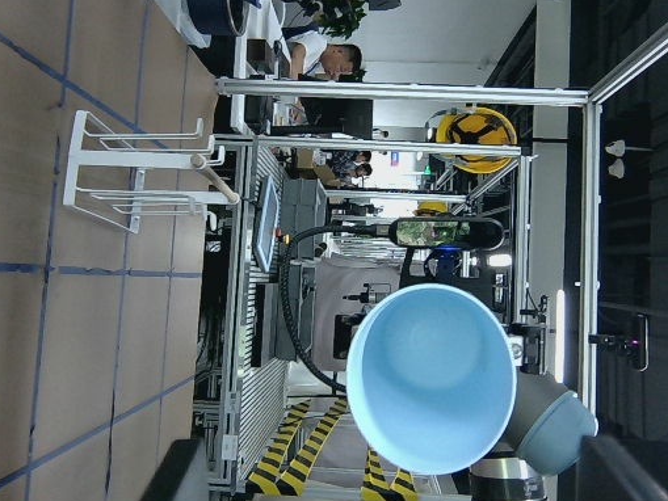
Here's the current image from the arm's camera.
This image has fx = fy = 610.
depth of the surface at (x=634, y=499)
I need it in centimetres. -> 11.7 cm
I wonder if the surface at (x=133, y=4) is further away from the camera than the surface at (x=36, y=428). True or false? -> true
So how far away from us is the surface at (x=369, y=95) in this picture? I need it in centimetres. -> 147.5 cm
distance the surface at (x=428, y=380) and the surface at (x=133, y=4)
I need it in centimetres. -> 87.6 cm
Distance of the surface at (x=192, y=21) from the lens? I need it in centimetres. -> 125.8 cm
